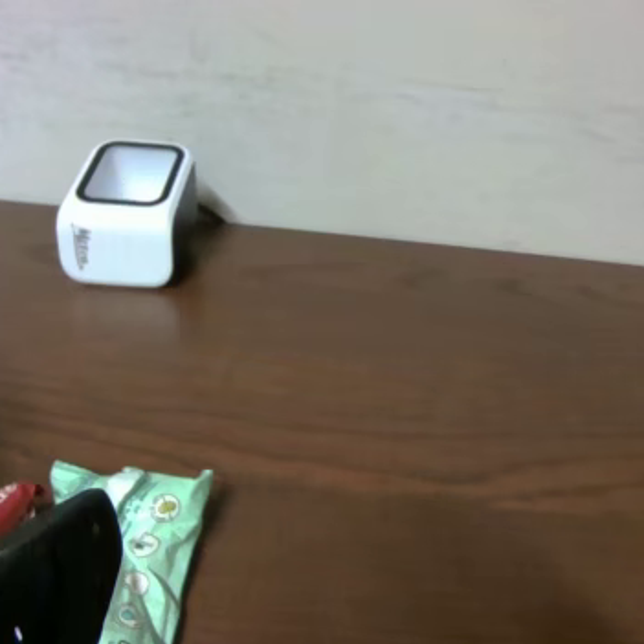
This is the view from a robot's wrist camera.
For the fingers to line up with the packet located at column 160, row 501, the hand should shift 11.0 cm left.
Depth-wise, along the approach, the packet located at column 160, row 501 lies in front of the fingers by 13.2 cm.
